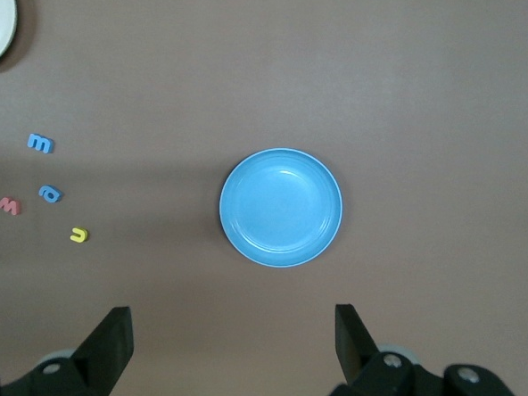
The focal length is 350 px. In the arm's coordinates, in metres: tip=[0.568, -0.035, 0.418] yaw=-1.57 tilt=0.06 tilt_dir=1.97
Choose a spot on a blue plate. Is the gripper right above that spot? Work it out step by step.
Blue plate: pixel (282, 200)
Going straight down, the gripper lands at: (262, 185)
Error right in the picture ≈ 0.033 m
Error up in the picture ≈ -0.025 m
Picture right, in the arm's axes = (cos(yaw), sin(yaw)) = (cos(-1.57), sin(-1.57)) = (0.001, -1.000)
Picture up, in the arm's axes = (-sin(yaw), cos(yaw)) = (1.000, 0.001)
Move = error right × picture right + error up × picture up = 0.033 × (0.001, -1.000) + (-0.025) × (1.000, 0.001) = (-0.025, -0.033) m
New position = tip + move = (0.568, -0.035) + (-0.025, -0.033) = (0.543, -0.068) m
Length of the move = √((-0.025)² + (-0.033)²) = 0.041 m
Lined up (within 0.02 m)? 0.041 ≥ 0.02, so no
